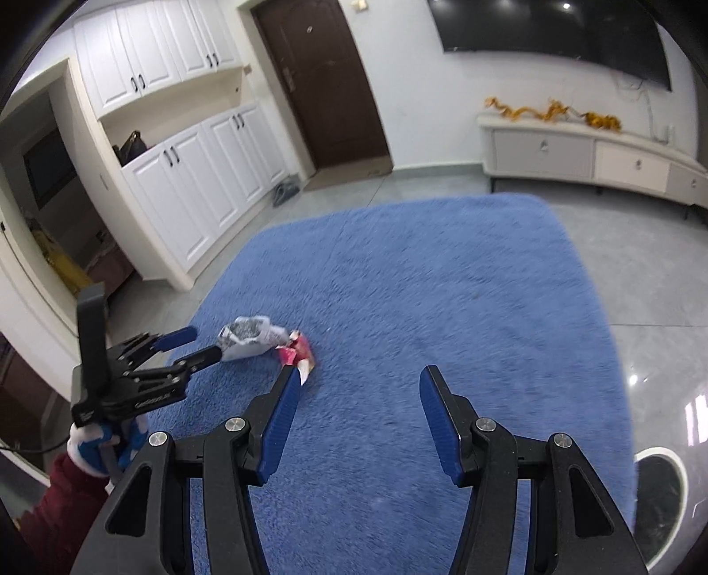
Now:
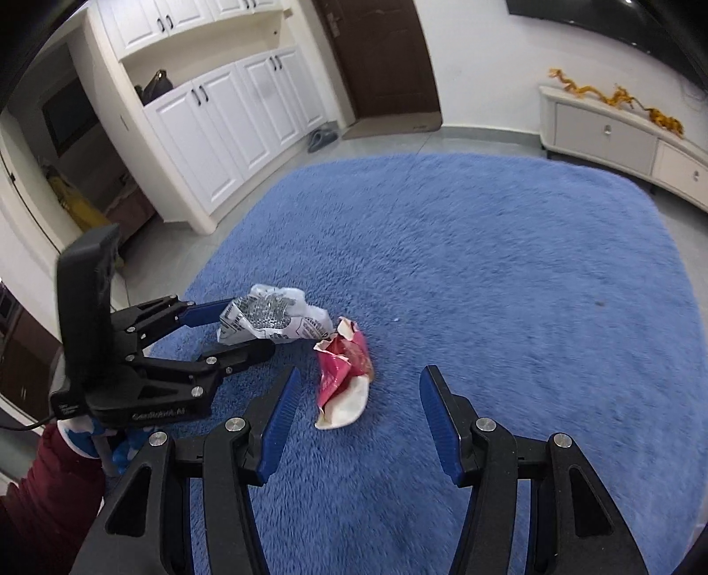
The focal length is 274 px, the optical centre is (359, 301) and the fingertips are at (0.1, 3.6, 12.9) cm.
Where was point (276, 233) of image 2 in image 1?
[249, 283]
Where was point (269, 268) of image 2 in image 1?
[246, 308]
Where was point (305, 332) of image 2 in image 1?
[270, 340]
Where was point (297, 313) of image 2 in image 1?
[264, 329]
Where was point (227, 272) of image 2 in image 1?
[215, 315]
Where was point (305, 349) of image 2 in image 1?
[274, 355]
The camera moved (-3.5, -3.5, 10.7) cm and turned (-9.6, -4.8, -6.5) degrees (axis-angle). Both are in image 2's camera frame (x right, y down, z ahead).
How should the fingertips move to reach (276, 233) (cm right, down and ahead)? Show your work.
Same point in image 1: (249, 283)
Lens distortion: small
Corrected for the turn = (249, 283) rotated by (9.6, 4.8, 6.5) degrees = (277, 226)
Parallax in y = 226 − 233 = -7 px, too small to triangulate
Estimated depth ≈ 31.4 cm
Right of the camera ≈ -10.0 cm
Down from the camera ≈ -8.2 cm
Offset = (right, down, depth) − fingertips = (-10.0, -8.2, 31.4) − (0.1, 3.6, 12.9) = (-10.1, -11.8, 18.5) cm
Is that point where the fingertips would close? no
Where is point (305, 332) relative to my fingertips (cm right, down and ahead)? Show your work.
Same point in image 1: (270, 340)
Lens distortion: small
Corrected for the turn = (270, 340) rotated by (9.6, 4.8, 6.5) degrees = (294, 285)
Parallax in y = 285 − 332 = -47 px
Pixels from centre = 285 − 301 = -16 px
Depth = (focal length × move down − pixels from centre × move ahead) / parallax = (274 × (-3.5) − (-16) × 10.7) / (-47) = (-959 − (-171.2)) / (-47) = -787.8 / (-47) = 16.8 cm
Right of the camera = (x − centre x) × depth / focal length = (305 − 359) × 16.8 / 274 = -3.3 cm
Down from the camera = (y − centre y) × depth / focal length = (332 − 301) × 16.8 / 274 = 1.9 cm
Offset = (right, down, depth) − fingertips = (-3.3, 1.9, 16.8) − (0.1, 3.6, 12.9) = (-3.4, -1.7, 3.9) cm
Is that point where the fingertips would close? no
